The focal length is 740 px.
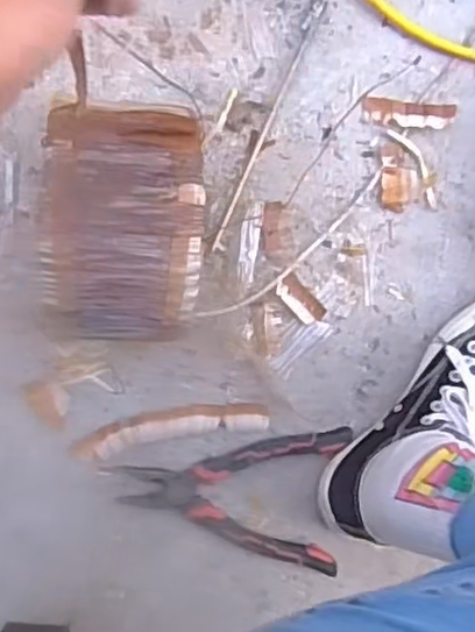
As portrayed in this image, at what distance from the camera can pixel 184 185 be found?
1.473 feet

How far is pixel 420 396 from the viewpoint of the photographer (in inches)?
23.07

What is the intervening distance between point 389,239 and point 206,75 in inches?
8.05

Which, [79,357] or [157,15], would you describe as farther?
[157,15]

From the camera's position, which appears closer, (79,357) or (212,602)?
(79,357)

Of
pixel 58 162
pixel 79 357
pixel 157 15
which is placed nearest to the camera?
pixel 58 162

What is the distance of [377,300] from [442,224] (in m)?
0.087

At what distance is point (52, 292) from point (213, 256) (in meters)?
0.179

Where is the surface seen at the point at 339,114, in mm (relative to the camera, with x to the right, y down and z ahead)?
(85, -168, 622)

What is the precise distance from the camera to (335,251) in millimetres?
626

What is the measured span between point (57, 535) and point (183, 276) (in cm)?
28.3

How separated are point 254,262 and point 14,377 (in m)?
0.218

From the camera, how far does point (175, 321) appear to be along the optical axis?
485 millimetres

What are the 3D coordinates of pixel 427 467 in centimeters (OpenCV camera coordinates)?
(13.5, 10.7, 52.6)

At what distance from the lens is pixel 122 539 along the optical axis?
24.13 inches

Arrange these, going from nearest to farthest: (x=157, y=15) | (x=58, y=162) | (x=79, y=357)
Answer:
(x=58, y=162) < (x=79, y=357) < (x=157, y=15)

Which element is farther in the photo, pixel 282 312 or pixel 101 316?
pixel 282 312

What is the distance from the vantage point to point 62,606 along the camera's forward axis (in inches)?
23.91

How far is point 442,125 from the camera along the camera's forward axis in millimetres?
619

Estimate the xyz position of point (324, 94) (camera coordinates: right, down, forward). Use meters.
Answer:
(0.072, -0.184, 0.620)

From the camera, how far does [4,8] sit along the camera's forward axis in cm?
26.8

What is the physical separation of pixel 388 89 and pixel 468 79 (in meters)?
0.070

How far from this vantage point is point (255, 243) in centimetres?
61.4
